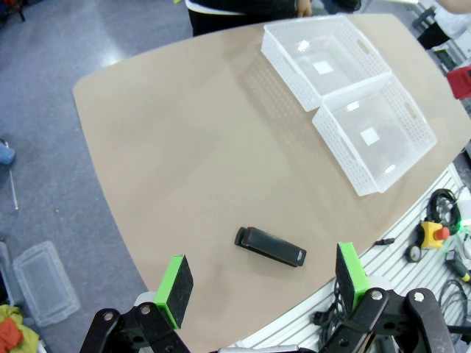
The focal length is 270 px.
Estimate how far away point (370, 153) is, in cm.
56.3
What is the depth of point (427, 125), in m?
0.544
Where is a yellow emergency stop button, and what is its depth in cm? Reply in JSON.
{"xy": [435, 234], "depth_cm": 62.4}
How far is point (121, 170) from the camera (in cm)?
44.6
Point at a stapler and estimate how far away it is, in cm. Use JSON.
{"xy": [269, 247], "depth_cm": 41.2}
